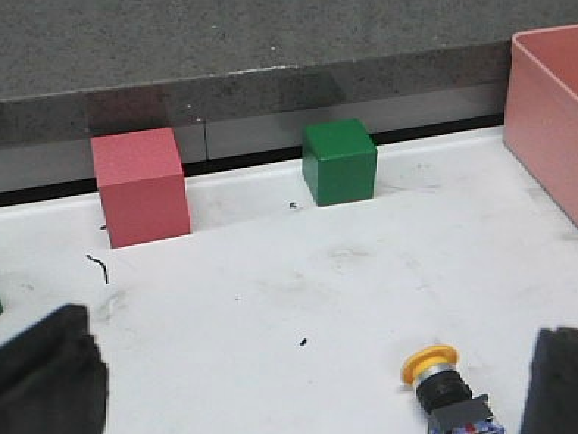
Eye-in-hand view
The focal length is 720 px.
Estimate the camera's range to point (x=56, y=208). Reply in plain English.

580 mm, roughly.

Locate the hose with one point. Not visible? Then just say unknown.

unknown

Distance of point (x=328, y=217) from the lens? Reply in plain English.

573 mm.

